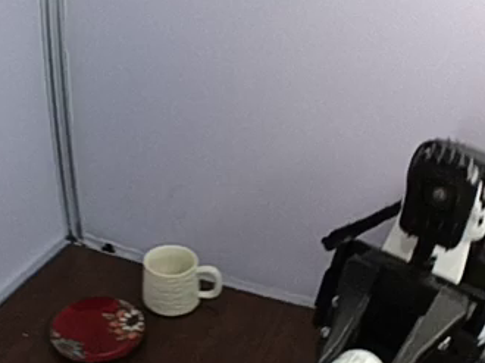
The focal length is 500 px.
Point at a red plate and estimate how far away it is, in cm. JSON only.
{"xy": [96, 329], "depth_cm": 78.2}
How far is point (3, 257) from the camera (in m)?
0.879
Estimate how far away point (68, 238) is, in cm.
106.1
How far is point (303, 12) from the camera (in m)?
0.703
